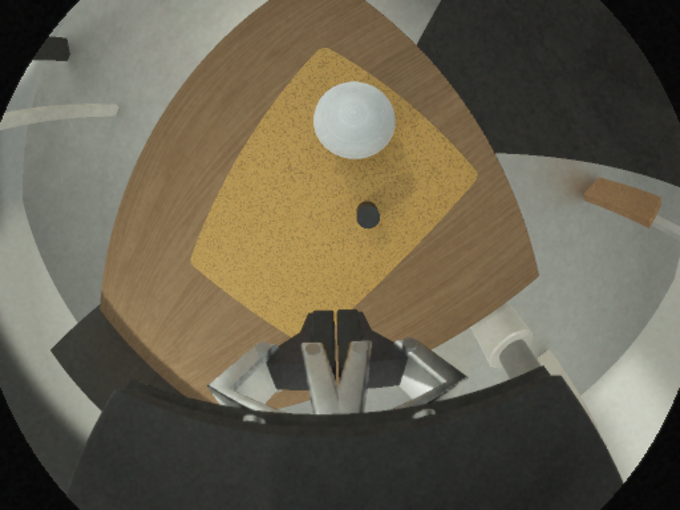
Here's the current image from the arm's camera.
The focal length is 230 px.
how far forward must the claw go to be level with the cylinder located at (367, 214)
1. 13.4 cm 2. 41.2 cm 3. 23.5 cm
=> 1
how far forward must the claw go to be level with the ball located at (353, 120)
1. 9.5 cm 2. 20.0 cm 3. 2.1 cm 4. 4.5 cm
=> 1
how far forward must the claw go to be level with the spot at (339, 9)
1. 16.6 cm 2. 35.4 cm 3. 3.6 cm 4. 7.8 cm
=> 1
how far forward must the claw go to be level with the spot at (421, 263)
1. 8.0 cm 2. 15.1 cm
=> 2
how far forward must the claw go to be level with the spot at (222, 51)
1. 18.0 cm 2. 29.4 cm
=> 1
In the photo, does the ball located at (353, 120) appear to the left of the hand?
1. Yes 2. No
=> 2
